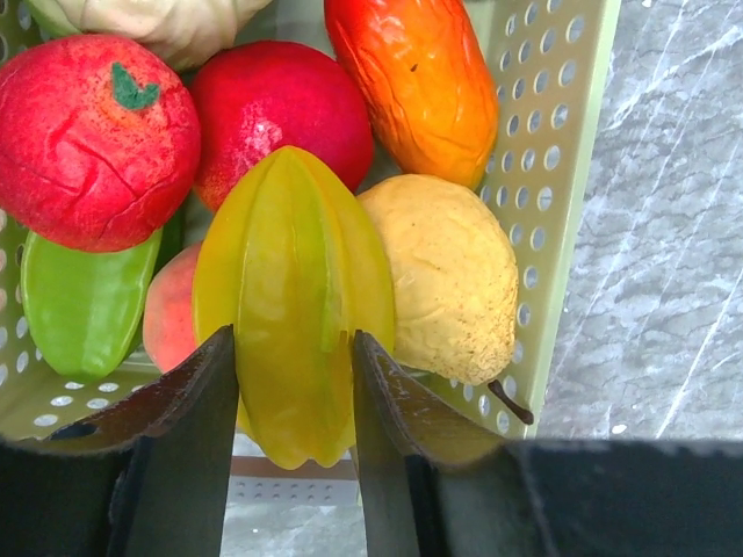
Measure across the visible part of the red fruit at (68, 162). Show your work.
True size ≈ 6.3 cm
Opposite edges: (21, 221), (154, 56)
Apparent size = √((154 - 21)² + (221 - 56)²) = 212 px
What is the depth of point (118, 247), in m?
0.163
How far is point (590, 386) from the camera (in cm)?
28.0
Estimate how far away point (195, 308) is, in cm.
14.6
